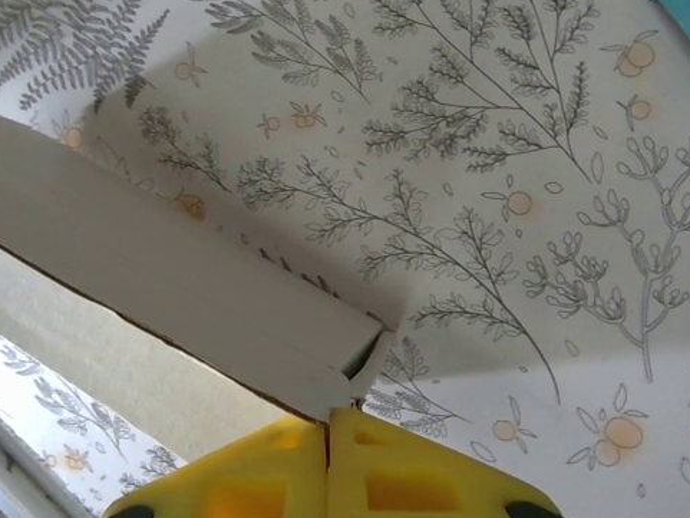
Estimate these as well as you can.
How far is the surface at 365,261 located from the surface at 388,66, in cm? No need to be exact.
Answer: roughly 8 centimetres
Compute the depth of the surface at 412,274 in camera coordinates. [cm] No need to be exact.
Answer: roughly 23 centimetres
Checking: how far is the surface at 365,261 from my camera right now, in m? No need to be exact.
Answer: roughly 0.24 metres
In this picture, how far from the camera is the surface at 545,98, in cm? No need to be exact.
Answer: roughly 22 centimetres
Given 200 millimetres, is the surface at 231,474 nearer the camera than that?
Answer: yes
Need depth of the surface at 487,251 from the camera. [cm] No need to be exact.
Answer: roughly 23 centimetres
